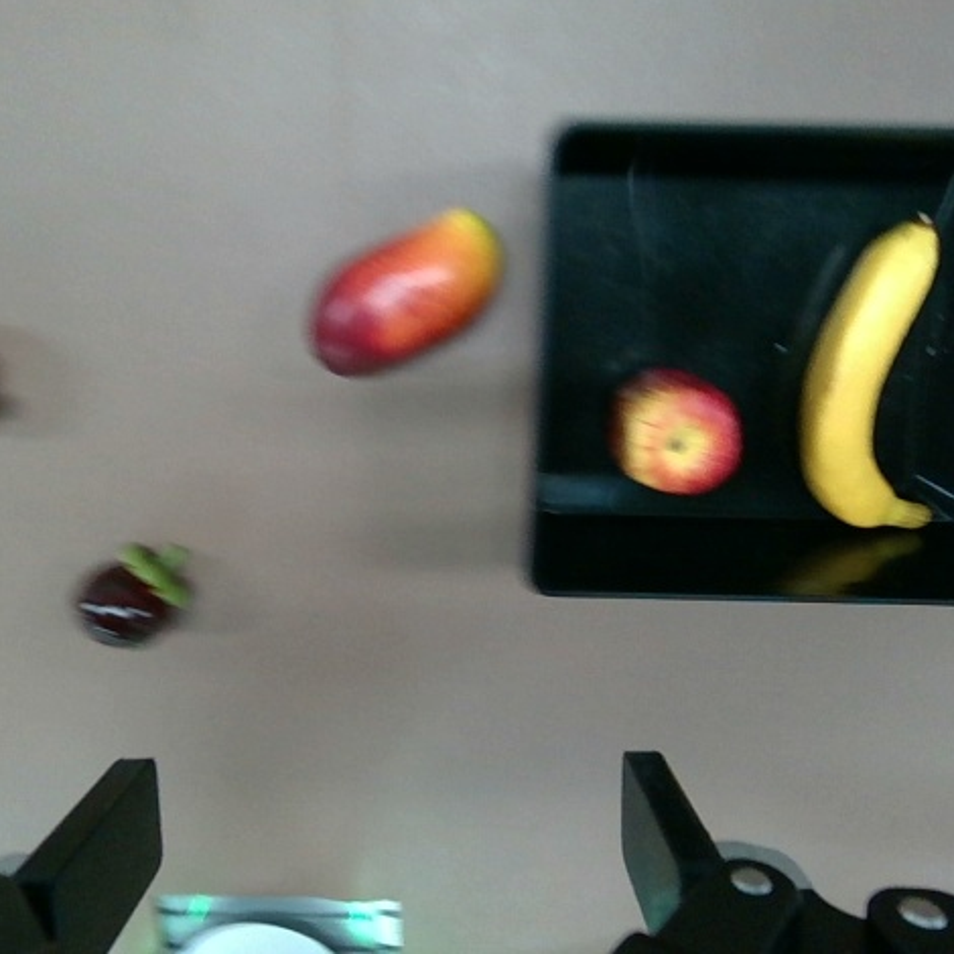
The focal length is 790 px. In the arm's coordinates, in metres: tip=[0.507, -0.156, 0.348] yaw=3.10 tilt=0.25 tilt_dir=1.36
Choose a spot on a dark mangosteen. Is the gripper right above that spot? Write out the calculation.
Dark mangosteen: pixel (132, 597)
Going straight down, the gripper lands at: (450, 390)
Error right in the image ~ -0.203 m
Error up in the image ~ -0.121 m
Image right, in the arm's axes = (cos(yaw), sin(yaw)) = (cos(3.10), sin(3.10)) = (-0.999, 0.042)
Image up, in the arm's axes = (-sin(yaw), cos(yaw)) = (-0.042, -0.999)
Move = error right * image right + error up * image up = -0.203 * (-0.999, 0.042) + (-0.121) * (-0.042, -0.999) = (0.208, 0.112) m
Target = tip + move = (0.507, -0.156) + (0.208, 0.112) = (0.715, -0.044) m
Length of the move = sqrt(0.208**2 + 0.112**2) = 0.236 m
Lined up (within 0.02 m)? 0.236 >= 0.02, so no
